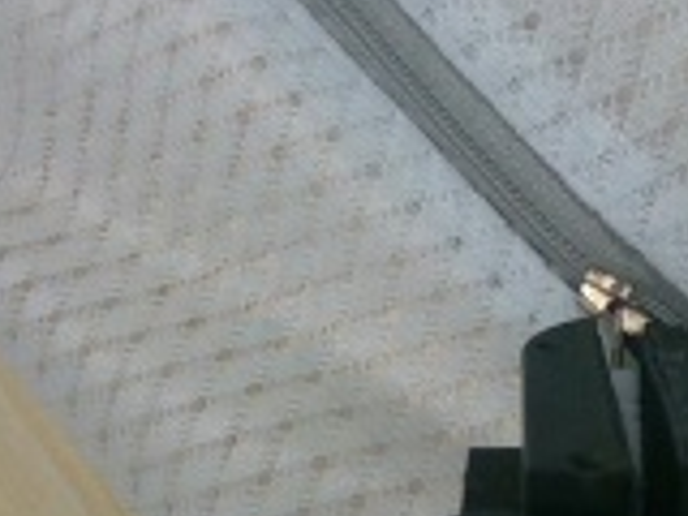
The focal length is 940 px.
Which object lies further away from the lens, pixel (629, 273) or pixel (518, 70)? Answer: I'd go with pixel (518, 70).
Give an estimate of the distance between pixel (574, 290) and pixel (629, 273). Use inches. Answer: My estimate is 0.3 inches.
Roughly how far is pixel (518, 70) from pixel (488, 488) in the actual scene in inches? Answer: About 2.4 inches.
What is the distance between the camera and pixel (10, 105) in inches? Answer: Its depth is about 6.2 inches.
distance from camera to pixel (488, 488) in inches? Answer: Approximately 3.1 inches.
